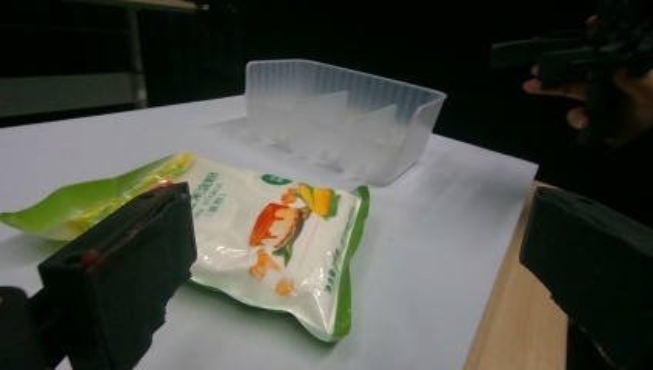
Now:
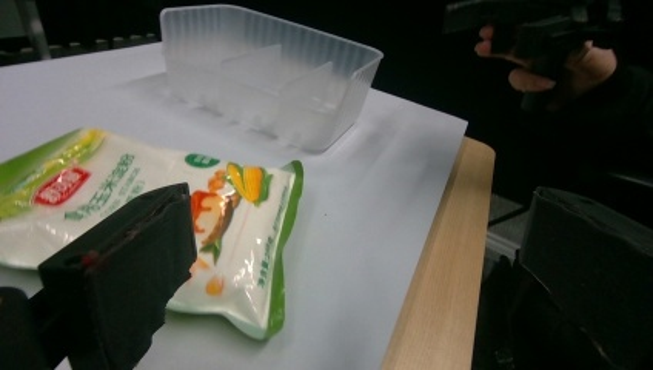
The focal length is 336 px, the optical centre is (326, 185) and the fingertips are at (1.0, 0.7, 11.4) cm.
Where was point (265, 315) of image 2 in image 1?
[331, 320]
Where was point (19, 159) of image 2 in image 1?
[128, 173]
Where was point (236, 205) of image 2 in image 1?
[306, 217]
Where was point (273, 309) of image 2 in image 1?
[339, 315]
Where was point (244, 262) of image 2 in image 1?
[312, 269]
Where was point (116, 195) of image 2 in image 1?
[201, 204]
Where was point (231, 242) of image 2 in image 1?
[301, 249]
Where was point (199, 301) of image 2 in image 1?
[269, 300]
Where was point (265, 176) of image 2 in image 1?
[334, 195]
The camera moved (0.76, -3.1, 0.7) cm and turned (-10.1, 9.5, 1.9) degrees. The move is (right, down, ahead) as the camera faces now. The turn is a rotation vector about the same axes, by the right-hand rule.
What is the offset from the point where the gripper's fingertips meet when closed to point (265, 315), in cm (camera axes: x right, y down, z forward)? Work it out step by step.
Same point in image 1: (331, 320)
Lens distortion: small
Without the rotation = (331, 320) rotated by (10.1, -9.5, -1.9) degrees = (279, 257)
Shift in y = 257 - 315 = -58 px
Pixels from centre = 257 - 185 = 72 px
Depth = (focal length * move down - pixels from centre * move ahead) / shift = (336 * (-3.1) - 72 * 0.7) / (-58) = (-1041.6 - 50.4) / (-58) = -1092 / (-58) = 18.8 cm
Right of the camera = (x - centre x) * depth / focal length = (265 - 326) * 18.8 / 336 = -3.4 cm
Down from the camera = (y - centre y) * depth / focal length = (315 - 185) * 18.8 / 336 = 7.3 cm
Offset = (right, down, depth) - fingertips = (-3.4, 7.3, 18.8) - (1.0, 0.7, 11.4) = (-4.4, 6.6, 7.4) cm
Between the fingers? no
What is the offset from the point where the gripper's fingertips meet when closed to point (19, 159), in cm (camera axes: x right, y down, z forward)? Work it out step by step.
Same point in image 1: (128, 173)
Lens distortion: small
Without the rotation = (128, 173) rotated by (10.1, -9.5, -1.9) degrees = (37, 116)
Shift in y = 116 - 159 = -43 px
Pixels from centre = 116 - 185 = -69 px
Depth = (focal length * move down - pixels from centre * move ahead) / shift = (336 * (-3.1) - (-69) * 0.7) / (-43) = (-1041.6 - (-48.3)) / (-43) = -993.3 / (-43) = 23.1 cm
Right of the camera ≈ -21.4 cm
Down from the camera ≈ -1.8 cm
Offset = (right, down, depth) - fingertips = (-21.4, -1.8, 23.1) - (1.0, 0.7, 11.4) = (-22.4, -2.5, 11.7) cm
Between the fingers? no
